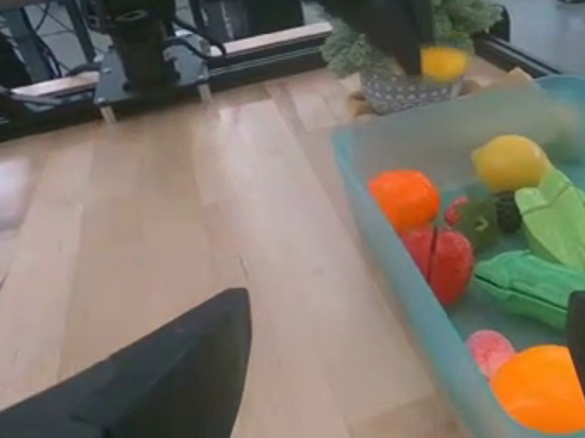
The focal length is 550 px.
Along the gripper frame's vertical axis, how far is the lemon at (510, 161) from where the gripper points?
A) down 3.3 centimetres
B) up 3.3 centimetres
A) down 3.3 centimetres
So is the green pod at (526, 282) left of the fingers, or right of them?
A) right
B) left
A) right
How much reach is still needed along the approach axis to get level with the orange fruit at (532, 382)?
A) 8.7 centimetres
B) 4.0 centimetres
A) 8.7 centimetres
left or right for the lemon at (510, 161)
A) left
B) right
B) right
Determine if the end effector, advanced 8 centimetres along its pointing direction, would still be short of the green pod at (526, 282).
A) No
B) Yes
B) Yes
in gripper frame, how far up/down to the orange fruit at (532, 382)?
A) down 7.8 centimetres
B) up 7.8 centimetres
A) down 7.8 centimetres
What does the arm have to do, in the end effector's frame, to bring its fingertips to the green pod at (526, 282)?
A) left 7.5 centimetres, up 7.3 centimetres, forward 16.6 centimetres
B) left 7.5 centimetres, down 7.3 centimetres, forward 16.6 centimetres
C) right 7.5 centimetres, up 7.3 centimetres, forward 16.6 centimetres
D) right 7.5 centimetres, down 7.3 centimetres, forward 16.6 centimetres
D) right 7.5 centimetres, down 7.3 centimetres, forward 16.6 centimetres
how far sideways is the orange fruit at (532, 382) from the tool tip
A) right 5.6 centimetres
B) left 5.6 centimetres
A) right 5.6 centimetres
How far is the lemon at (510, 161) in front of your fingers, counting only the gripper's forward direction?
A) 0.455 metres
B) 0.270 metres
B) 0.270 metres
